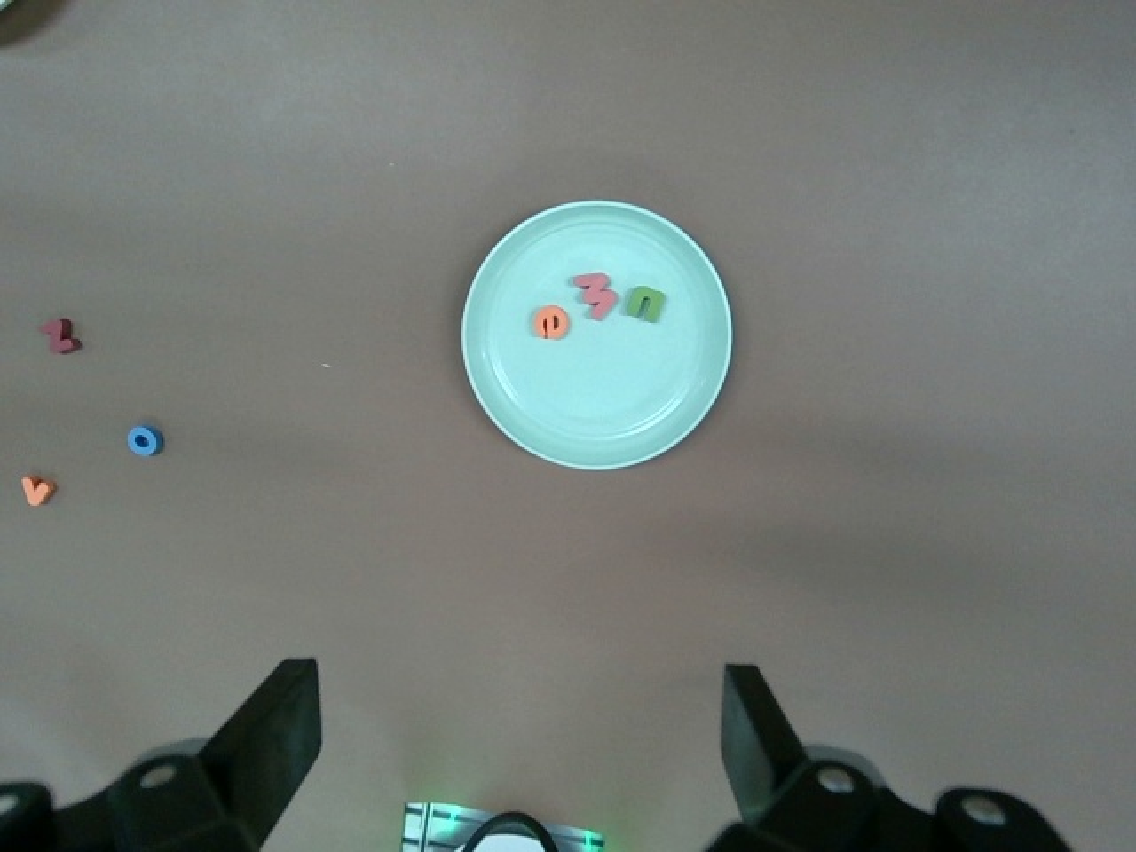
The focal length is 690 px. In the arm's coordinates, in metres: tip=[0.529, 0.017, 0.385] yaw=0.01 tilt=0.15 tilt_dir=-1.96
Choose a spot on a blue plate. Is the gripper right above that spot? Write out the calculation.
Blue plate: pixel (600, 398)
Spot straight below the gripper: (583, 380)
Offset right in the picture: about 0.014 m
Offset up in the picture: about -0.014 m
Picture right, in the arm's axes = (cos(yaw), sin(yaw)) = (cos(0.01), sin(0.01)) = (1.000, 0.010)
Picture up, in the arm's axes = (-sin(yaw), cos(yaw)) = (-0.010, 1.000)
Move = offset right * picture right + offset up * picture up = 0.014 * (1.000, 0.010) + (-0.014) * (-0.010, 1.000) = (0.014, -0.014) m
New position = tip + move = (0.529, 0.017) + (0.014, -0.014) = (0.543, 0.003) m
Distance to move = sqrt(0.014^2 + (-0.014)^2) = 0.01980 m
Lined up (within 0.02 m)? 0.01980 < 0.02, so yes
